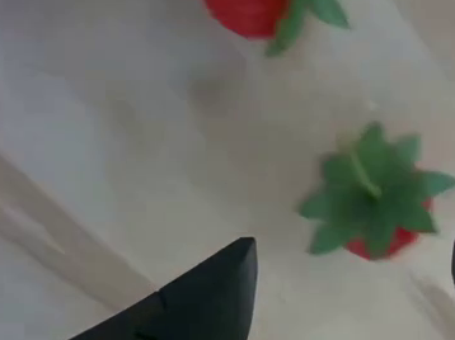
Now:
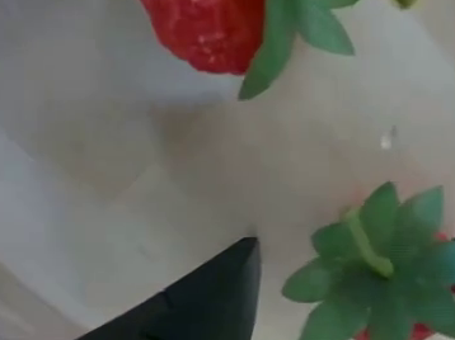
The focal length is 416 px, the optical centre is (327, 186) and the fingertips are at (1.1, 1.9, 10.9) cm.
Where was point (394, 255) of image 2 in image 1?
[382, 183]
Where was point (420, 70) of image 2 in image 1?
[400, 45]
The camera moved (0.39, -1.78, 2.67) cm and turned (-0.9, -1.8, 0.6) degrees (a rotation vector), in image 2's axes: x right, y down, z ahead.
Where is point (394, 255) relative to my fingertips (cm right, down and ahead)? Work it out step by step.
Same point in image 1: (382, 183)
Lens distortion: small
With the camera's turn undone = (382, 183) rotated by (0.9, 1.8, -0.6) degrees = (395, 176)
Disparity in y = 176 - 255 = -79 px
Pixels from centre = 176 - 186 = -10 px
Depth = (focal length × move down - pixels from centre × move ahead) / disparity = (416 × (-1.78) - (-10) × 2.67) / (-79) = (-740.48 - (-26.7)) / (-79) = -713.78 / (-79) = 9.0 cm
Right of the camera = (x - centre x) × depth / focal length = (394 - 327) × 9.0 / 416 = 1.4 cm
Down from the camera = (y - centre y) × depth / focal length = (255 - 186) × 9.0 / 416 = 1.5 cm
From the fingertips = (right, down, depth) - fingertips = (1.4, 1.5, 9.0) - (1.1, 1.9, 10.9) = (0.3, -0.4, -1.9) cm
Between the fingers? yes
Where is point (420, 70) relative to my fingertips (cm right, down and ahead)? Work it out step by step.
Same point in image 1: (400, 45)
Lens distortion: small
With the camera's turn undone = (400, 45) rotated by (0.9, 1.8, -0.6) degrees = (412, 36)
Disparity in y = 36 - 70 = -34 px
Pixels from centre = 36 - 186 = -150 px
Depth = (focal length × move down - pixels from centre × move ahead) / disparity = (416 × (-1.78) - (-150) × 2.67) / (-34) = (-740.48 - (-400.5)) / (-34) = -339.98 / (-34) = 10.0 cm
Right of the camera = (x - centre x) × depth / focal length = (420 - 327) × 10.0 / 416 = 2.2 cm
Down from the camera = (y - centre y) × depth / focal length = (70 - 186) × 10.0 / 416 = -2.8 cm
From the fingertips = (right, down, depth) - fingertips = (2.2, -2.8, 10.0) - (1.1, 1.9, 10.9) = (1.1, -4.7, -0.9) cm
Between the fingers? no
